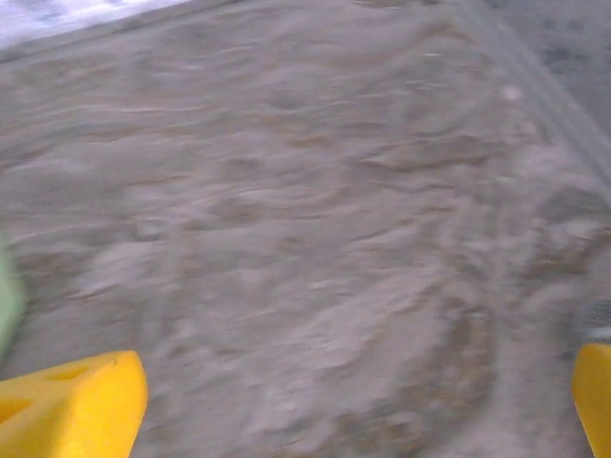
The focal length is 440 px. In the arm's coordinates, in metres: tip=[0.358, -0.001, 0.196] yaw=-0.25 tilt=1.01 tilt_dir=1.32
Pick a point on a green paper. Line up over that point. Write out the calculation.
Green paper: at (1, 299)
Spot straight below the gripper: (363, 440)
Offset right in the image ≈ -0.238 m
Offset up in the image ≈ 0.084 m
Image right, in the arm's axes = (cos(yaw), sin(yaw)) = (cos(-0.25), sin(-0.25)) = (0.969, -0.247)
Image up, in the arm's axes = (-sin(yaw), cos(yaw)) = (0.247, 0.969)
Move = offset right × image right + offset up × image up = -0.238 × (0.969, -0.247) + 0.084 × (0.247, 0.969) = (-0.210, 0.140) m
Target = tip + move = (0.358, -0.001) + (-0.210, 0.140) = (0.148, 0.139) m
Distance to move = √((-0.210)² + 0.140²) = 0.252 m
Lined up before the move (within 0.02 m)? 0.252 ≥ 0.02, so no
